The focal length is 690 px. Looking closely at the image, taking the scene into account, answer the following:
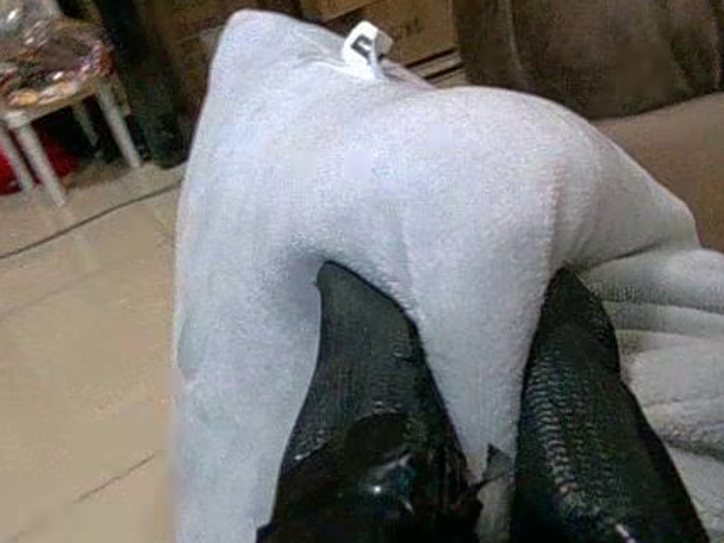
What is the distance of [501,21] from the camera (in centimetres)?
53.4

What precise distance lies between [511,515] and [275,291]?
58 mm

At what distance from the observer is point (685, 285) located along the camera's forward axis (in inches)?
4.44

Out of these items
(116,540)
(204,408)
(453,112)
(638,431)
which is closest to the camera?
(638,431)

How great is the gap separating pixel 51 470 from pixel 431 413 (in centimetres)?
100.5

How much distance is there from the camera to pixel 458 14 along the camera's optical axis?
1.831 ft

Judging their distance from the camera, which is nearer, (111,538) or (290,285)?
(290,285)

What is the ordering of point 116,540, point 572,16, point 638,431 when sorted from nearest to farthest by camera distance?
point 638,431, point 572,16, point 116,540

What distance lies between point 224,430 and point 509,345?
0.080 m

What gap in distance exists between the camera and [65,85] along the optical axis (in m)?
1.531

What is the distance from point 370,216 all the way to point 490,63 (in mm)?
515

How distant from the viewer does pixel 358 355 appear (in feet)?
0.225

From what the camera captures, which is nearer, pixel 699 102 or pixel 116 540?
pixel 699 102

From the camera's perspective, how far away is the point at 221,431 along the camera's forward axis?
0.132 meters

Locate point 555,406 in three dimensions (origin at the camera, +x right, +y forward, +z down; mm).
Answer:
(18, 63, 12)

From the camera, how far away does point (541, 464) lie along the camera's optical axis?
0.061 m

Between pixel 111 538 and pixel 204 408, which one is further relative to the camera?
pixel 111 538

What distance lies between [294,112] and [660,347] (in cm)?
8.0

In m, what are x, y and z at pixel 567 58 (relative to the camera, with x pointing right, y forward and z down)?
(0.168, 0.543, -0.174)

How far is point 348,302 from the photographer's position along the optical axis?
7.6 cm

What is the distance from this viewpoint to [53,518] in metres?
0.886

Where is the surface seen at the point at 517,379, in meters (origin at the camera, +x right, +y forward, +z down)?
(0.015, 0.066, 0.010)
